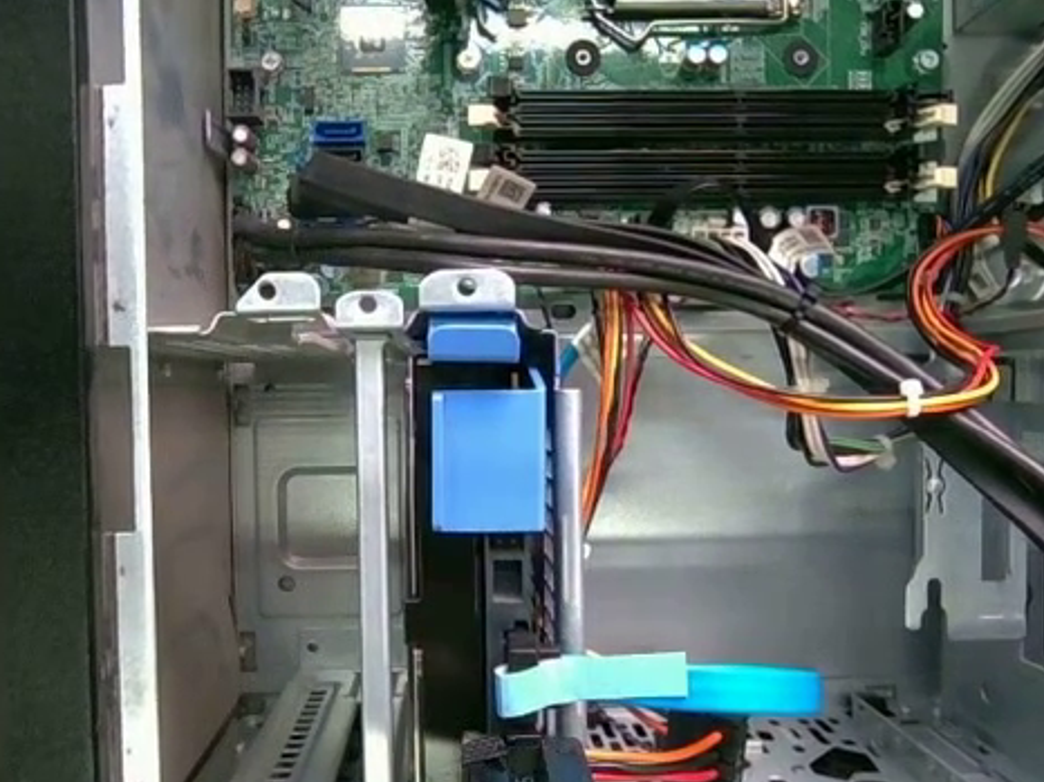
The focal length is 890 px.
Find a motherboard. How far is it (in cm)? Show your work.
Position in the image: (588, 43)
Endpoints: (227, 82), (942, 82)
Apparent size = 942 - 227 = 715 px
Actual size ≈ 24.3 cm
Distance from the camera = focal length × actual size / apparent size = 890 × 24.3 / 715 = 30.2 cm
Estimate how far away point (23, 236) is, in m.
0.143
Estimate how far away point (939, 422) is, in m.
0.225
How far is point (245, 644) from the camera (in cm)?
31.3
